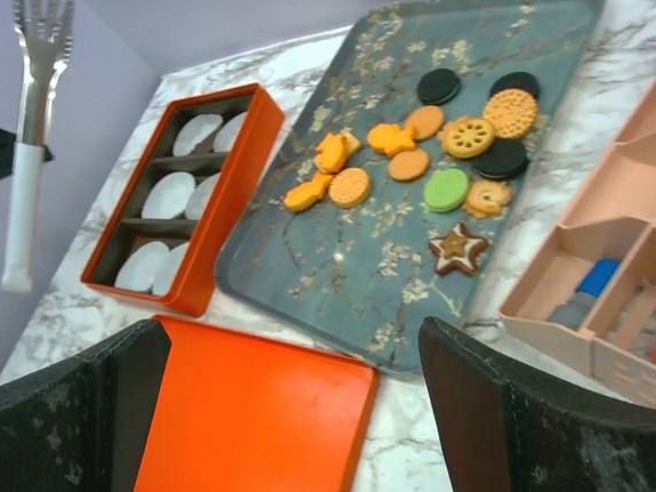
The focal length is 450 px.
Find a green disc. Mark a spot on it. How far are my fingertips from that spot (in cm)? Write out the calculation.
Where the fingertips would meet: at (288, 328), depth: about 14.9 cm
Green disc: at (446, 190), depth: about 42.5 cm
Forward = object depth - fingertip depth = 42.5 - 14.9 = 27.6 cm
Right of the fingertips: about 14.0 cm
Down from the fingertips: about -9.5 cm
Distance = sqrt(forward^2 + right^2 + down^2) = sqrt(27.6^2 + 14.0^2 + (-9.5)^2) = 32.4 cm
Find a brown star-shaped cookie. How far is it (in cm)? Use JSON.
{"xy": [460, 249], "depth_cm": 38.7}
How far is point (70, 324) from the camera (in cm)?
68.4
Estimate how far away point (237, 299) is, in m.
0.50
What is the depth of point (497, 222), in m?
0.40
